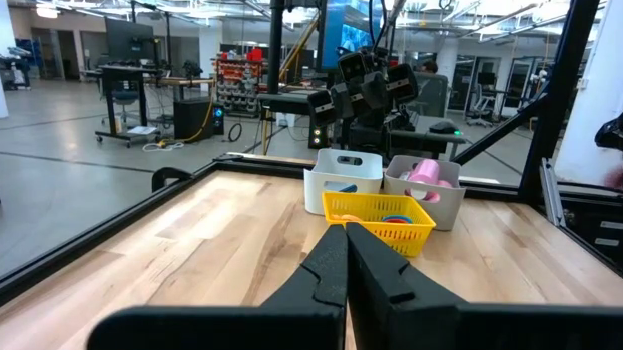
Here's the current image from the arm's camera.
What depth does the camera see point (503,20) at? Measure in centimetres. 404.0
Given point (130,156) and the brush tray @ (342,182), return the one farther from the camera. point (130,156)
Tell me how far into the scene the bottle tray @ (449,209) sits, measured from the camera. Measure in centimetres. 54.2
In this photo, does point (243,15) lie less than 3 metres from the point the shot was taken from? no
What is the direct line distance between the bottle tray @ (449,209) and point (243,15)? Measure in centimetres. 456.9
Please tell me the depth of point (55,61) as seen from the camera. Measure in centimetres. 482.2
